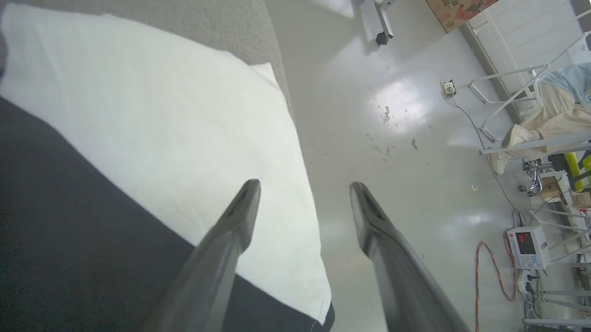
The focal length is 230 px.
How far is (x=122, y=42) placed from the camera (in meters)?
0.154

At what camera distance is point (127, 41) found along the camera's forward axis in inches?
6.16

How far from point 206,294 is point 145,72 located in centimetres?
16.6

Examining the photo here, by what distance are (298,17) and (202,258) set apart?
0.985 metres

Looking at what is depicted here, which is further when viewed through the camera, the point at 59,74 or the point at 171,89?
the point at 171,89

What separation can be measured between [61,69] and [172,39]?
0.258 ft

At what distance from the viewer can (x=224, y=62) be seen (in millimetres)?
203

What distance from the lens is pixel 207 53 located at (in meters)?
0.195

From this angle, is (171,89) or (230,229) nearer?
(230,229)

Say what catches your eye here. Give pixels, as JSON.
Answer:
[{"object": "floor", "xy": [401, 115]}, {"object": "garment", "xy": [152, 138]}]

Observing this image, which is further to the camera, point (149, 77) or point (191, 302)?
point (149, 77)

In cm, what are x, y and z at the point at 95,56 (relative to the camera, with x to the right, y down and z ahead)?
(-12.8, -7.0, 14.0)

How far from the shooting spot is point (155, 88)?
0.163 m

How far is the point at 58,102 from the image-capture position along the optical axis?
0.123 m

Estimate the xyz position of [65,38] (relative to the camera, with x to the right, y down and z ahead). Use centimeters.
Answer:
(-14.2, -7.9, 13.2)

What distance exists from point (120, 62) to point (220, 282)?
0.168 m

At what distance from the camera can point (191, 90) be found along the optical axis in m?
0.179

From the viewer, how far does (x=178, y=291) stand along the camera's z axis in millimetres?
59
